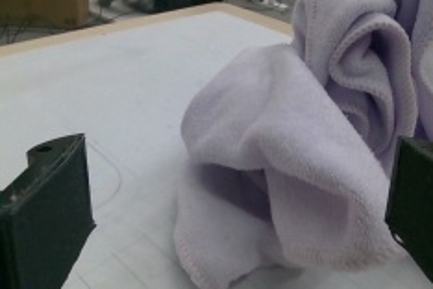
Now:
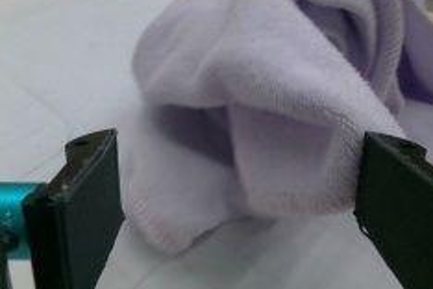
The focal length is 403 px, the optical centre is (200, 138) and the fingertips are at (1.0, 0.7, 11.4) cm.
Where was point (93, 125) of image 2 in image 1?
[141, 173]
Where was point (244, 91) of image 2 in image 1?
[278, 161]
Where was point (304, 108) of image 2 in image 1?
[324, 182]
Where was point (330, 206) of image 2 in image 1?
[345, 265]
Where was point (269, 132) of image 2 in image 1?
[299, 195]
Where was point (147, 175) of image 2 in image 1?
[192, 222]
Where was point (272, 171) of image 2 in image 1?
[302, 229]
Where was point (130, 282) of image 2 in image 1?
out of view
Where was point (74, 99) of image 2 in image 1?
[124, 149]
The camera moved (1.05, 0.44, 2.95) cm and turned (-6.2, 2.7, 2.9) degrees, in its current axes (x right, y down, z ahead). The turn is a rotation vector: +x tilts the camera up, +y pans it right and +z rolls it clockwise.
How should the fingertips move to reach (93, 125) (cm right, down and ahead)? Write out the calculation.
Same point in image 1: (141, 173)
Lens distortion: small
Without the rotation = (141, 173) rotated by (6.2, -2.7, -2.9) degrees = (122, 133)
Shift in x = 122 - 93 = 29 px
Pixels from centre = 122 - 200 = -78 px
Depth = (focal length × move right - pixels from centre × move ahead) / shift = (403 × 1.05 - (-78) × 2.95) / 29 = (423.15 - (-230.1)) / 29 = 653.25 / 29 = 22.5 cm
Right of the camera = (x - centre x) × depth / focal length = (93 - 200) × 22.5 / 403 = -6.0 cm
Down from the camera = (y - centre y) × depth / focal length = (125 - 138) × 22.5 / 403 = -0.7 cm
Offset = (right, down, depth) - fingertips = (-6.0, -0.7, 22.5) - (1.0, 0.7, 11.4) = (-7.0, -1.4, 11.1) cm
Between the fingers? no
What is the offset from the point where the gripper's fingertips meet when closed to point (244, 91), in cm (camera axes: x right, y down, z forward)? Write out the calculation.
Same point in image 1: (278, 161)
Lens distortion: small
Without the rotation = (278, 161) rotated by (6.2, -2.7, -2.9) degrees = (258, 114)
Shift in y = 114 - 91 = 23 px
Pixels from centre = 114 - 138 = -24 px
Depth = (focal length × move down - pixels from centre × move ahead) / shift = (403 × 0.44 - (-24) × 2.95) / 23 = (177.32 - (-70.8)) / 23 = 248.12 / 23 = 10.8 cm
Right of the camera = (x - centre x) × depth / focal length = (244 - 200) × 10.8 / 403 = 1.2 cm
Down from the camera = (y - centre y) × depth / focal length = (91 - 138) × 10.8 / 403 = -1.3 cm
Offset = (right, down, depth) - fingertips = (1.2, -1.3, 10.8) - (1.0, 0.7, 11.4) = (0.2, -2.0, -0.6) cm
Between the fingers? no
